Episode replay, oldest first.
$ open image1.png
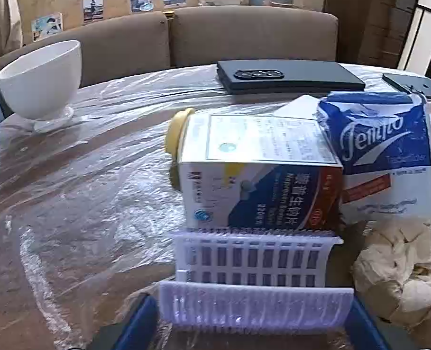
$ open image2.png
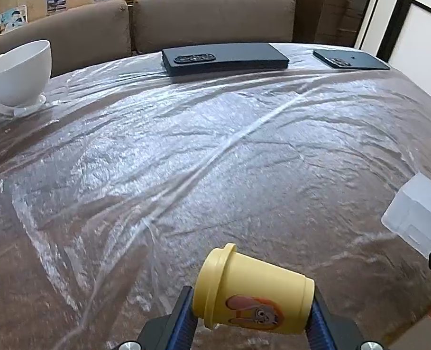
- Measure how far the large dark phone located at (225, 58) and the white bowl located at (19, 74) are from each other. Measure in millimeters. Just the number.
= 222
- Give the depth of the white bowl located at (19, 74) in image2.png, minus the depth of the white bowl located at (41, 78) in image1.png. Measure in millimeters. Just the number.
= 35
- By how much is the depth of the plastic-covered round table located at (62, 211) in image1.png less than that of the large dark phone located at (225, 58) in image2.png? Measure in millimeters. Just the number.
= 166
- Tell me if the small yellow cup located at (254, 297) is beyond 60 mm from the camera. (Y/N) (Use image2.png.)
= Y
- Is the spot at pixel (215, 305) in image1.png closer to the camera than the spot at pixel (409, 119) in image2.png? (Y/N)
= Y
